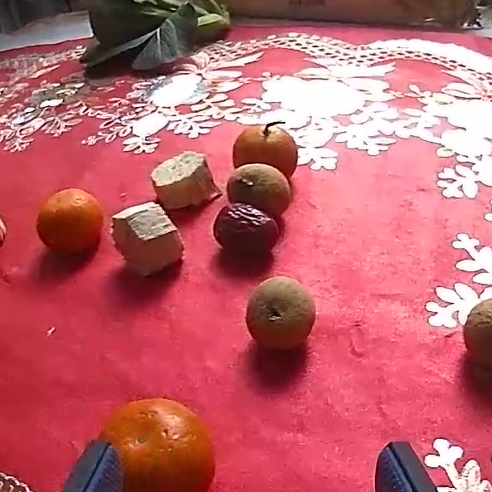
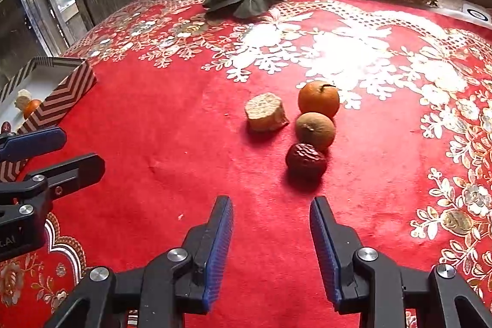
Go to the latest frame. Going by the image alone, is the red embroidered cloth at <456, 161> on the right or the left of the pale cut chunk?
right
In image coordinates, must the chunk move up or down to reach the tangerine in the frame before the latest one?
down
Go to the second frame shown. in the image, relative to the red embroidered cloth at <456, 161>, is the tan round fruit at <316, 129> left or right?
left
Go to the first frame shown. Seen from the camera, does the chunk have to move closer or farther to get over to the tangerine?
closer
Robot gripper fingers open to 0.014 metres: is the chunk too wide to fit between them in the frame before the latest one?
Yes
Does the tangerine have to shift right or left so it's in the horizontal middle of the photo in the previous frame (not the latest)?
right
